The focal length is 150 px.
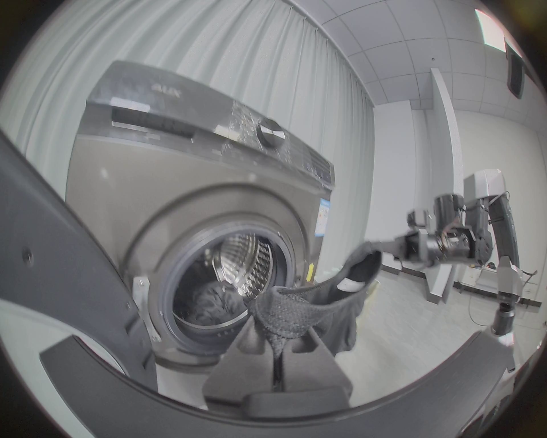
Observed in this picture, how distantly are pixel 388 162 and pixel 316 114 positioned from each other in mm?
1733

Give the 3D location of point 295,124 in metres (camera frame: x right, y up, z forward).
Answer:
(0.156, 0.685, 0.961)

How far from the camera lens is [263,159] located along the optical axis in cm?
26.5

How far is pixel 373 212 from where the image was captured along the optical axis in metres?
2.12

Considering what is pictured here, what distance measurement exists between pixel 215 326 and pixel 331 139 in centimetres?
156.1

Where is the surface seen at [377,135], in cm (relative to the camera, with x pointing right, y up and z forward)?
(181.9, 145.2, 205.4)

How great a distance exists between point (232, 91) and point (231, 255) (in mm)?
844

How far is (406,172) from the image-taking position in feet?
5.73

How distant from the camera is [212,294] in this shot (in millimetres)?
389

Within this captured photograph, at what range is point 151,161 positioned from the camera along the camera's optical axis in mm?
151

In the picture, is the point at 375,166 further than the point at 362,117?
Yes

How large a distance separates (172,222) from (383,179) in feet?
8.93

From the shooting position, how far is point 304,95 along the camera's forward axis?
0.98 m

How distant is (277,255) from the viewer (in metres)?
0.38

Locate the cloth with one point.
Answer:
[285,311]

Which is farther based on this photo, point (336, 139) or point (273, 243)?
point (336, 139)

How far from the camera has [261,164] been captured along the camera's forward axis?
0.27 meters

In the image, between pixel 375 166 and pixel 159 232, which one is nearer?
pixel 159 232
